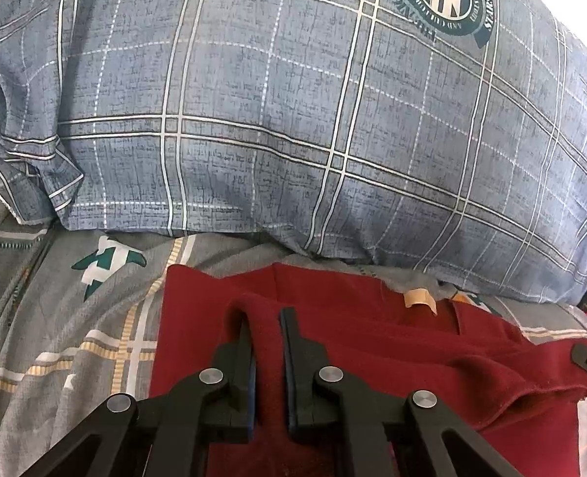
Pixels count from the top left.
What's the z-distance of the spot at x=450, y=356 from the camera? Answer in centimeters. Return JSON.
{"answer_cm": 19.6}
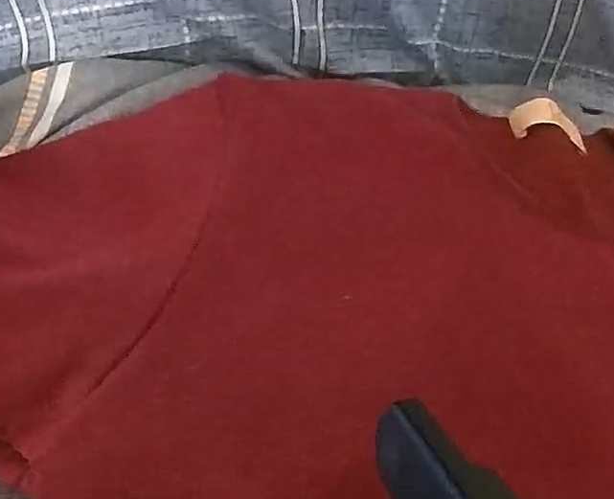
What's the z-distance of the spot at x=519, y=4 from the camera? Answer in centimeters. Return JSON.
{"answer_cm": 28.8}
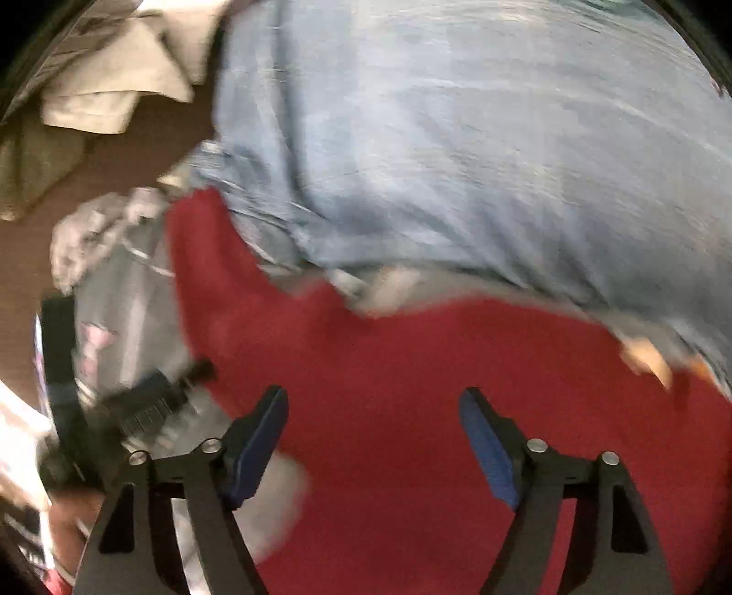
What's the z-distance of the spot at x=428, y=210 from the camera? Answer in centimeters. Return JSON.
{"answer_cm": 24.3}
